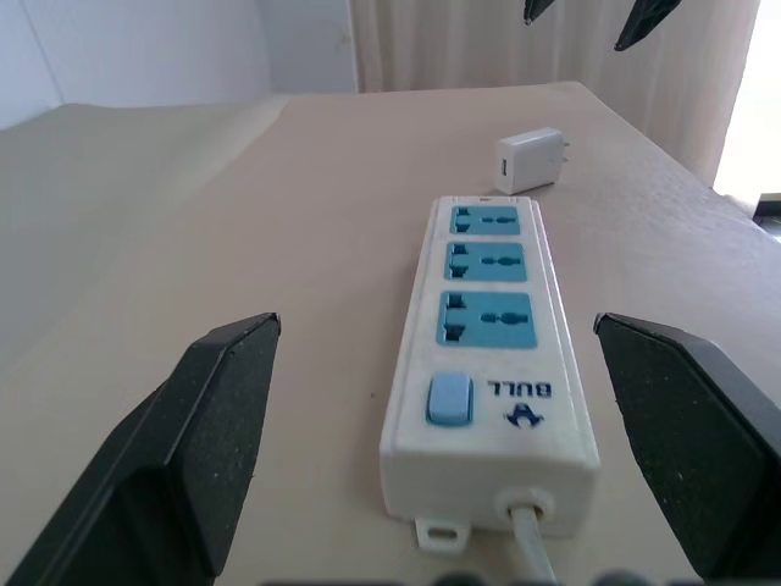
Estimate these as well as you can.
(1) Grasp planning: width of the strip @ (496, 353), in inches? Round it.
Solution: Edge to edge, the strip @ (496, 353) spans 2 in.
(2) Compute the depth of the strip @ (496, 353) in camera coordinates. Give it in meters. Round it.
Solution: The strip @ (496, 353) has a depth from the camera of 0.15 m.
